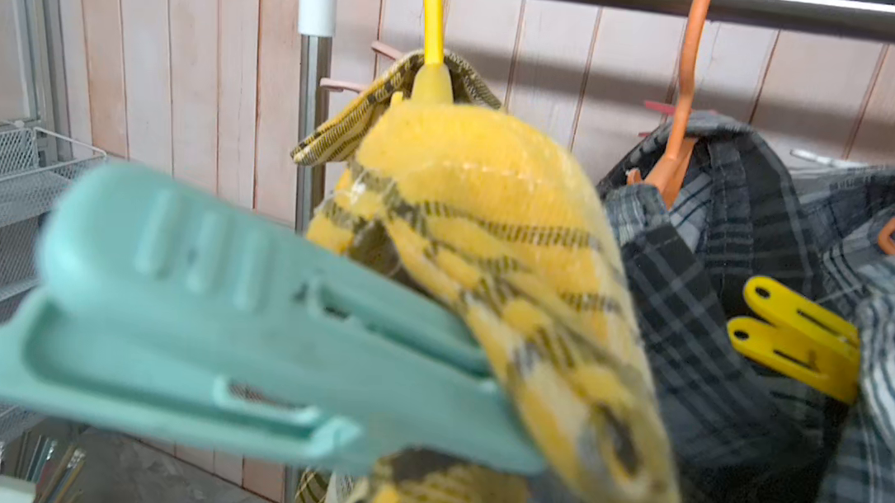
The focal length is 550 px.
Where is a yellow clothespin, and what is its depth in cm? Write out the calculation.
Pixel: (803, 339)
Opposite edges: (784, 374), (818, 305)
Span in pixels = √((818 - 784)² + (374 - 305)²) = 77 px
True span ≈ 2.4 cm
Depth = focal length · true span / span in pixels = 550 · 2.4 / 77 = 17.1 cm
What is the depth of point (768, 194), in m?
0.267
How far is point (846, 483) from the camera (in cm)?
15.0
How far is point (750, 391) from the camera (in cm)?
19.6
